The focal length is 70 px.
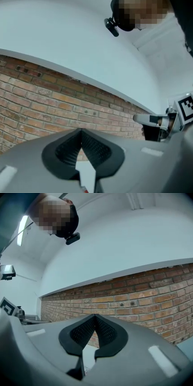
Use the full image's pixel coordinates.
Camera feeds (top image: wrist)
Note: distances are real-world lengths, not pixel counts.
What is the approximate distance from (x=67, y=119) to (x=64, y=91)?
211 millimetres

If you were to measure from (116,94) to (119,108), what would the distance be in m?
0.198

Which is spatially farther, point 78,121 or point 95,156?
point 78,121

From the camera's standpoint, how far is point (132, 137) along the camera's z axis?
90.4 cm

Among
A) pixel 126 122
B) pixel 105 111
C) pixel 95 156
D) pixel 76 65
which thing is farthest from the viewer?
pixel 126 122

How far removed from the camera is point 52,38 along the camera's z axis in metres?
0.328

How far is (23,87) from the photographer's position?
11.76 inches

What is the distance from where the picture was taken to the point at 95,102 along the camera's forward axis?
24.16 inches

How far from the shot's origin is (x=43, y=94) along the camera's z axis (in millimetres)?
379

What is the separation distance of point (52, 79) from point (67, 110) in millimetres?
263

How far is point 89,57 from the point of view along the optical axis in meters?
0.477

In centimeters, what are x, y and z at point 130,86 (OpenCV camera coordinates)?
(37.1, -11.1, 72.8)

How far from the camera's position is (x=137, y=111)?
1041mm

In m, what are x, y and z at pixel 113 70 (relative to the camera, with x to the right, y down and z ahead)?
(0.156, -0.234, 0.602)

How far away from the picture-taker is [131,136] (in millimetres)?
886

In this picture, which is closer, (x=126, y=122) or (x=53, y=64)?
(x=53, y=64)

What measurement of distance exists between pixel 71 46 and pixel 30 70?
366 mm
